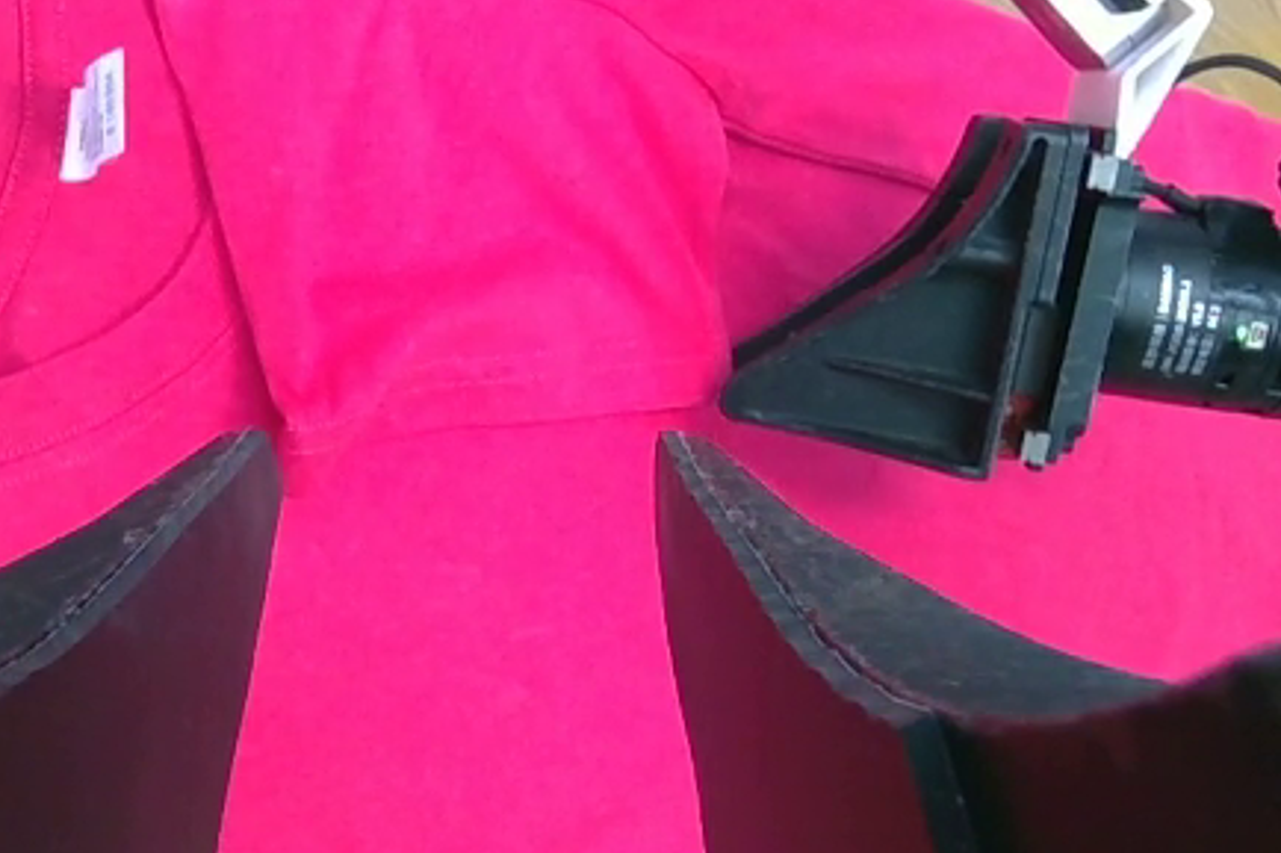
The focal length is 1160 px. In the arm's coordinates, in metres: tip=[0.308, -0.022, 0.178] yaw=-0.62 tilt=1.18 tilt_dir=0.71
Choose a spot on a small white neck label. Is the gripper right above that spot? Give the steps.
Small white neck label: pixel (98, 104)
Where the gripper would land: (158, 523)
Error right in the image: about -0.027 m
Error up in the image: about 0.093 m
Image right, in the arm's axes = (cos(yaw), sin(yaw)) = (cos(-0.62), sin(-0.62)) = (0.814, -0.581)
Image up, in the arm's axes = (-sin(yaw), cos(yaw)) = (0.581, 0.814)
Move = error right * image right + error up * image up = -0.027 * (0.814, -0.581) + 0.093 * (0.581, 0.814) = (0.032, 0.091) m
Target = tip + move = (0.308, -0.022) + (0.032, 0.091) = (0.340, 0.069) m
Distance to move = sqrt(0.032^2 + 0.091^2) = 0.096 m
Lined up (within 0.02 m)? 0.096 >= 0.02, so no
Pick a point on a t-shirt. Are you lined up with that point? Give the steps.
T-shirt: pixel (497, 119)
Where the gripper would land: (158, 523)
Error right in the image: about 0.092 m
Error up in the image: about 0.124 m
Image right, in the arm's axes = (cos(yaw), sin(yaw)) = (cos(-0.62), sin(-0.62)) = (0.814, -0.581)
Image up, in the arm's axes = (-sin(yaw), cos(yaw)) = (0.581, 0.814)
Move = error right * image right + error up * image up = 0.092 * (0.814, -0.581) + 0.124 * (0.581, 0.814) = (0.147, 0.047) m
Target = tip + move = (0.308, -0.022) + (0.147, 0.047) = (0.455, 0.025) m
Distance to move = sqrt(0.147^2 + 0.047^2) = 0.154 m
Lined up (within 0.02 m)? 0.154 >= 0.02, so no
